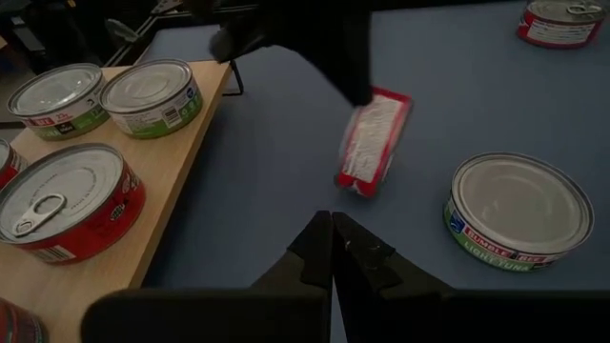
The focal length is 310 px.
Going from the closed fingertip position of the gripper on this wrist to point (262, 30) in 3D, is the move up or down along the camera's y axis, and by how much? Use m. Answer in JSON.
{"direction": "up", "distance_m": 0.117}

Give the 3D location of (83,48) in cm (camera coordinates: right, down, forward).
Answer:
(-145.5, -82.1, 198.5)

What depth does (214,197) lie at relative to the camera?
287 mm

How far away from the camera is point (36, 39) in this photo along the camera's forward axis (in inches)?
75.65

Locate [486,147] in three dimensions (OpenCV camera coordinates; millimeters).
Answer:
(169, -26, 289)

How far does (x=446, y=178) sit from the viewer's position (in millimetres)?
272

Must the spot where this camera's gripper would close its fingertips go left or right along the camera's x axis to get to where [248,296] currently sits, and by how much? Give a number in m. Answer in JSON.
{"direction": "left", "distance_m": 0.017}

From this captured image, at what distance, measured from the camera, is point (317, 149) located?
1.024 feet

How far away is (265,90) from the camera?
1.276ft

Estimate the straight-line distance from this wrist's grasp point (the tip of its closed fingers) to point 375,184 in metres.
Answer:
0.120

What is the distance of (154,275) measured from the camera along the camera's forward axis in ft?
0.796

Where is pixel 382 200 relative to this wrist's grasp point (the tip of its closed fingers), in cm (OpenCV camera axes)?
(5.5, 0.3, 15.5)

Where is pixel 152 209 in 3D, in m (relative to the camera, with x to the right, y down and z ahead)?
(-0.116, 0.026, 0.230)

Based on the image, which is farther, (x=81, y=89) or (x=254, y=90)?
(x=254, y=90)

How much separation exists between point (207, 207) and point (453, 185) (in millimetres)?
207

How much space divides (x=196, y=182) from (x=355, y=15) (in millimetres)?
206

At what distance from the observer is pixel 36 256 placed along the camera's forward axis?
0.644 feet

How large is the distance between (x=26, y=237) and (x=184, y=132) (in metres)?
0.137

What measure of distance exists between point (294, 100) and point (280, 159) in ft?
0.312

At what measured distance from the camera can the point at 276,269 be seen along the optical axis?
6.5 centimetres

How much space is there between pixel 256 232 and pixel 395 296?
21.4 centimetres

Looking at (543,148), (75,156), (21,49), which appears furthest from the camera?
(21,49)

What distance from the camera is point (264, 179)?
0.295 m

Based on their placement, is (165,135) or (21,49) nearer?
(165,135)

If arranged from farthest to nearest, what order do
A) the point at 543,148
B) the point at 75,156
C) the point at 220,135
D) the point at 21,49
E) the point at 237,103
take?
the point at 21,49 > the point at 237,103 > the point at 220,135 > the point at 543,148 > the point at 75,156

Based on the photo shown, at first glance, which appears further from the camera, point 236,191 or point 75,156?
point 236,191

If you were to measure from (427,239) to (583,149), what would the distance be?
0.580 ft
